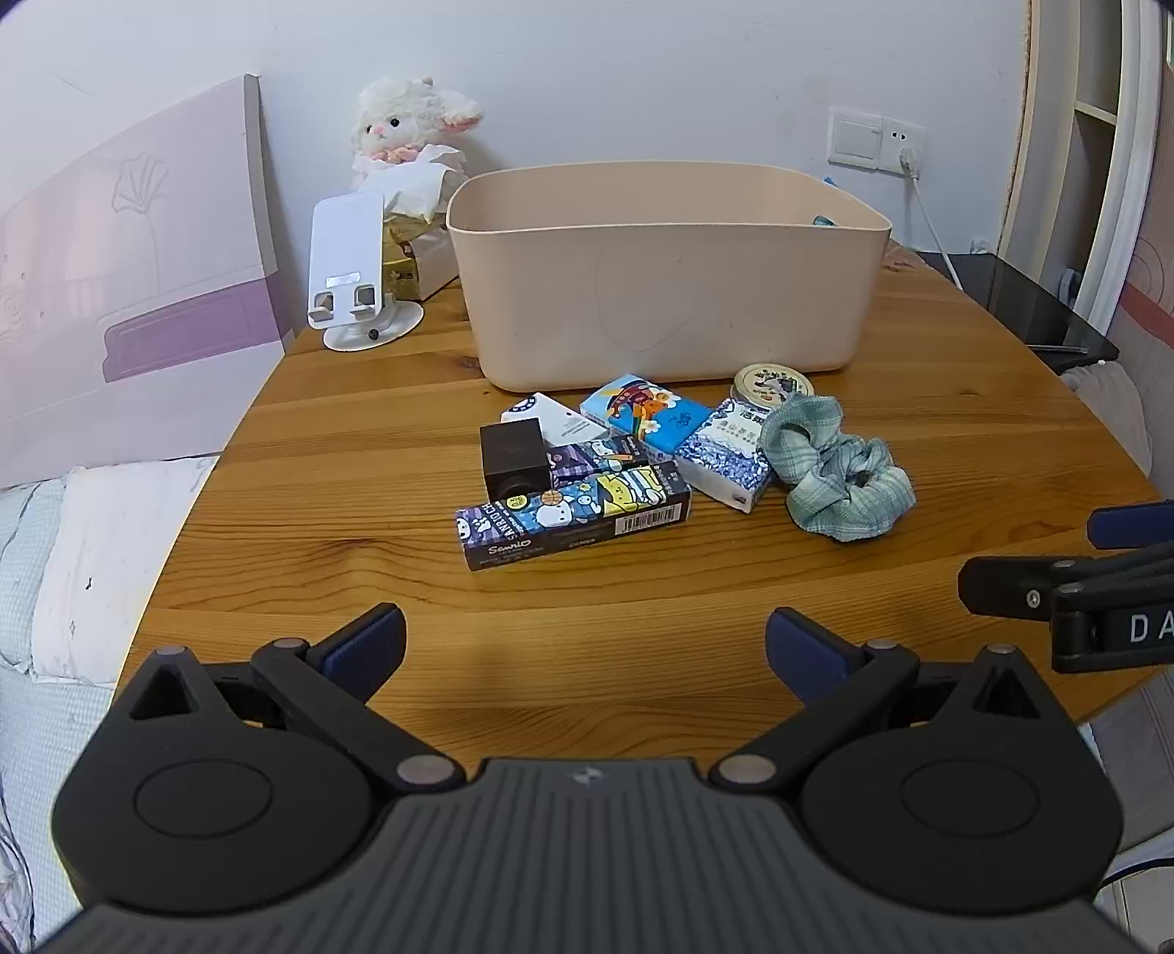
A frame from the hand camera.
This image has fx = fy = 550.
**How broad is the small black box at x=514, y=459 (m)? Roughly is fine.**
~0.03 m.

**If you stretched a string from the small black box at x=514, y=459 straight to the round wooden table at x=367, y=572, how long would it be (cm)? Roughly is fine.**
~9 cm.

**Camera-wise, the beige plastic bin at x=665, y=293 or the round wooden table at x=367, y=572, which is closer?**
The round wooden table.

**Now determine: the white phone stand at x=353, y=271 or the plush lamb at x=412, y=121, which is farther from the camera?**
The plush lamb.

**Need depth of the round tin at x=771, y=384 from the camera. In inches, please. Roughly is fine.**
~13 in.

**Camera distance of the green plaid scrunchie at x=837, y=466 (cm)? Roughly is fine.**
~28 cm.

